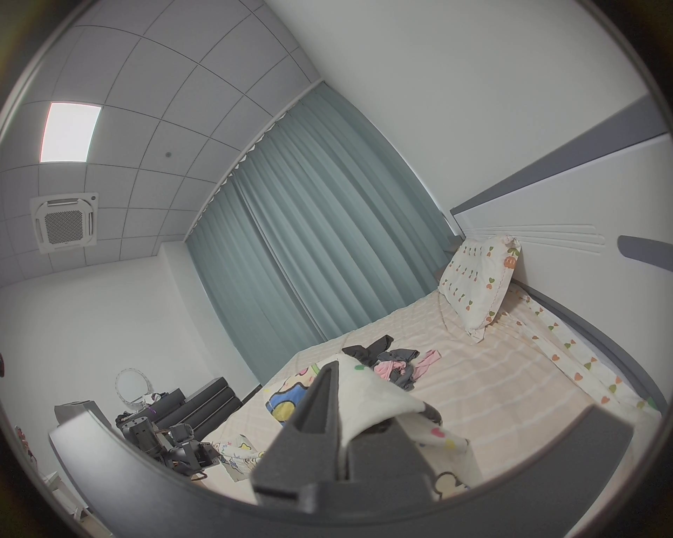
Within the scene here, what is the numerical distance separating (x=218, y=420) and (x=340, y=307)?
2250 millimetres

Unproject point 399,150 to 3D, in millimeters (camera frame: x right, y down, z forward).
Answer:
(560, -1051, 1391)

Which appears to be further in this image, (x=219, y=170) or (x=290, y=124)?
(x=219, y=170)

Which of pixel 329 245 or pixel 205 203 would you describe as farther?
pixel 205 203

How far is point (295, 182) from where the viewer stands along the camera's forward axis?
1.821 meters

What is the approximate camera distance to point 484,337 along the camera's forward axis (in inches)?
20.85

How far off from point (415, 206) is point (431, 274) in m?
0.637

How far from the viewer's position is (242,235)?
2.166m

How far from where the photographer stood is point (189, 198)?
6.630ft

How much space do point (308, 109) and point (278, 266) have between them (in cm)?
185.7

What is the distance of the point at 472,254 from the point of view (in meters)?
0.805

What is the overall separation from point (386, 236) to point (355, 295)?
2.127ft

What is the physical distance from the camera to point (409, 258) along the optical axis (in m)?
1.587

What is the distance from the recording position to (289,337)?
7.043ft

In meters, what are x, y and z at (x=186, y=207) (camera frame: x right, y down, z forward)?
(-2.200, -0.900, 2.108)

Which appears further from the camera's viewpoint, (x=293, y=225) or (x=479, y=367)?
(x=293, y=225)

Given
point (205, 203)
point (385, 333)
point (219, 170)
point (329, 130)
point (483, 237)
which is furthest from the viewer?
point (205, 203)

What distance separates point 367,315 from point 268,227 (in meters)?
1.469

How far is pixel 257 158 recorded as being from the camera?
1.950 meters

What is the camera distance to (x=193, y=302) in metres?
2.348

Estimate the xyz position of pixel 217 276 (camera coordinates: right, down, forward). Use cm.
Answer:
(-180.3, 11.6, 245.3)

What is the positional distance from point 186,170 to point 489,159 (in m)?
2.720

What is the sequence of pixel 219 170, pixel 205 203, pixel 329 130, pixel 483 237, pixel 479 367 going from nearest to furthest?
pixel 479 367
pixel 483 237
pixel 329 130
pixel 219 170
pixel 205 203
